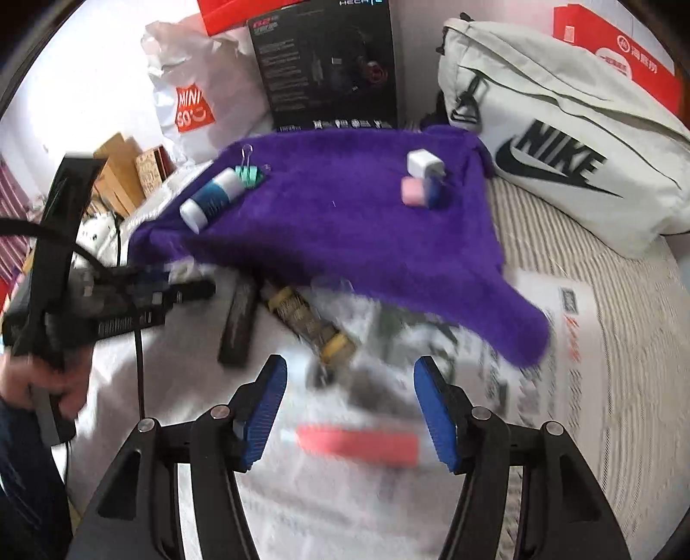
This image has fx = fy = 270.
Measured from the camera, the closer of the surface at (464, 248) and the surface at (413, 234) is the surface at (464, 248).
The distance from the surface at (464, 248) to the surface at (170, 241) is 10.2 in.
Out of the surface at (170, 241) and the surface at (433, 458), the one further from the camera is the surface at (170, 241).
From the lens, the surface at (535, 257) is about 7.3 in away.
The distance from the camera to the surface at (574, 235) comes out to 7.7 in.
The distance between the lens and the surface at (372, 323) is 6.8 in.
